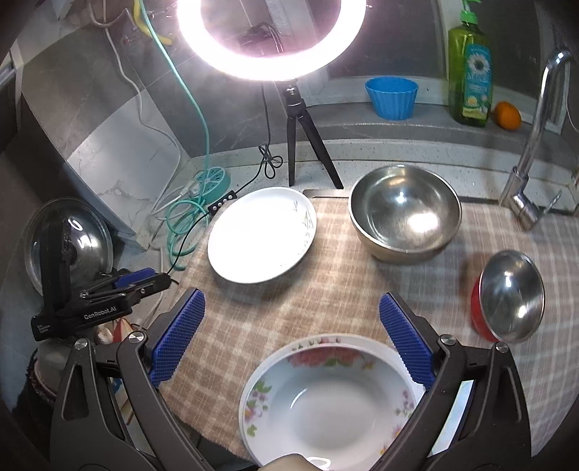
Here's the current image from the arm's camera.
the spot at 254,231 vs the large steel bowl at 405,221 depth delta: 101 mm
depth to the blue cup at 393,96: 325 mm
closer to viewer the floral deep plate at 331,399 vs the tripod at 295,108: the floral deep plate
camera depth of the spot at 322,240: 328 mm
